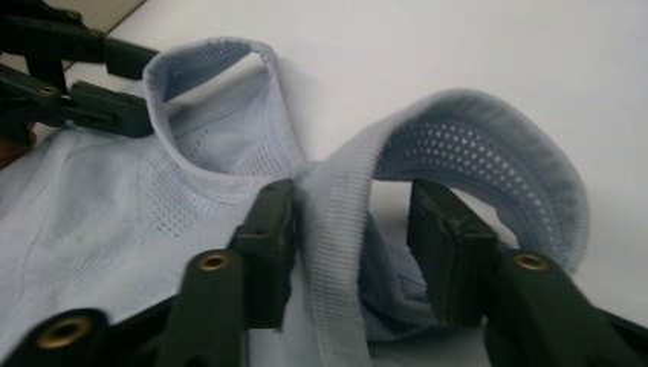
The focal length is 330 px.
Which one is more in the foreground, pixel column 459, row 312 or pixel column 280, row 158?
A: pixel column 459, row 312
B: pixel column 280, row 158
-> A
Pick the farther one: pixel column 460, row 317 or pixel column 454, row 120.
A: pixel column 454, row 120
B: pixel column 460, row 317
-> A
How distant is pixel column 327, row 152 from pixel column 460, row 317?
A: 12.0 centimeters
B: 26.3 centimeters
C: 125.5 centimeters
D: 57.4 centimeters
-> A
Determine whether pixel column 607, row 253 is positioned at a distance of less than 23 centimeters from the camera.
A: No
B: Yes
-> B
